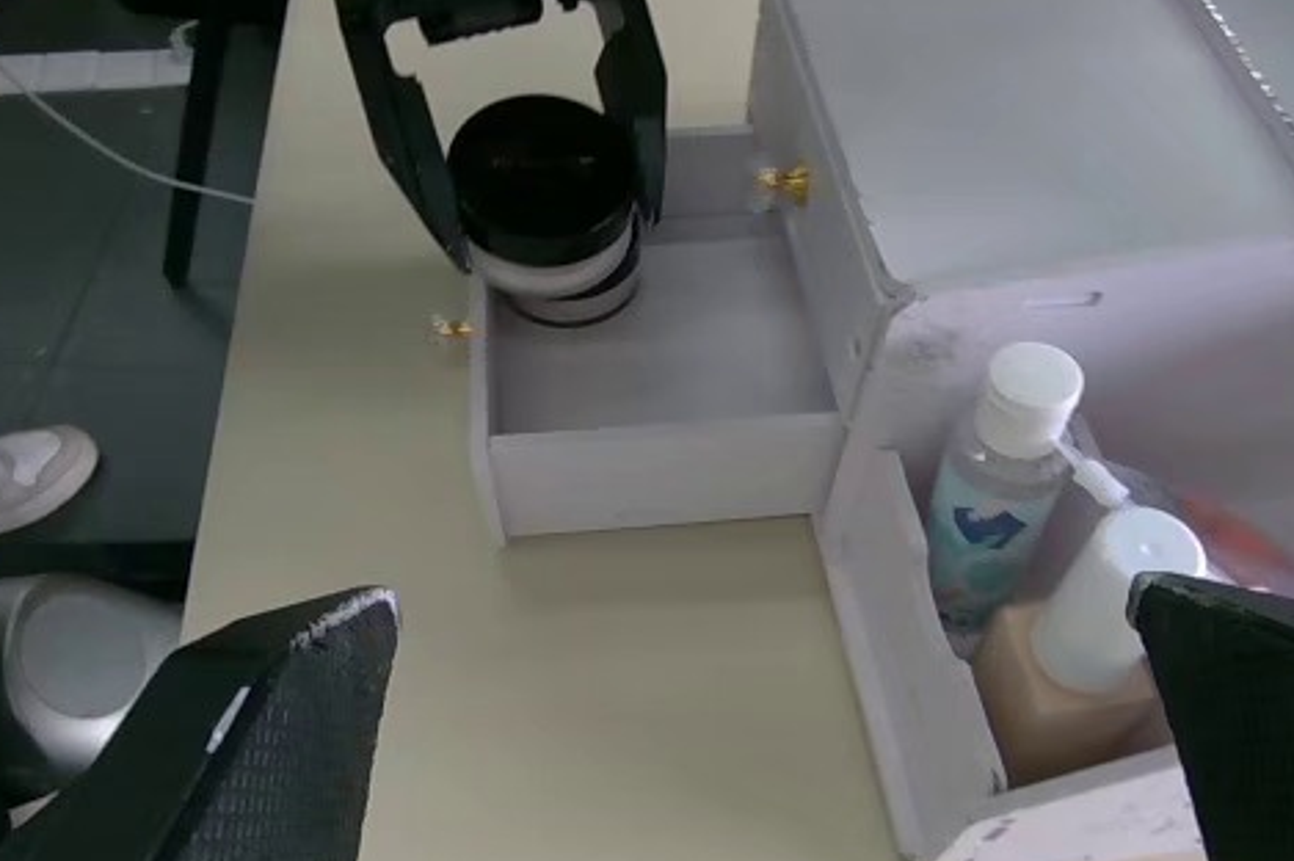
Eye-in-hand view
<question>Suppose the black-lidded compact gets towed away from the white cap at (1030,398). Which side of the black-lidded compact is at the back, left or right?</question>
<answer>right</answer>
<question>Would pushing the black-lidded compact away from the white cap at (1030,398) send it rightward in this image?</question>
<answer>no</answer>
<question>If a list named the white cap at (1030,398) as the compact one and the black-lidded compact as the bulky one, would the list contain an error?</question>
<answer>no</answer>
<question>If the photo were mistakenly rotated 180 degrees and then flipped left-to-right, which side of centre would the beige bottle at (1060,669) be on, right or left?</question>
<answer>right</answer>
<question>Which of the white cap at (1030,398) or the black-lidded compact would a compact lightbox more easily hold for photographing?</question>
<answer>the white cap</answer>
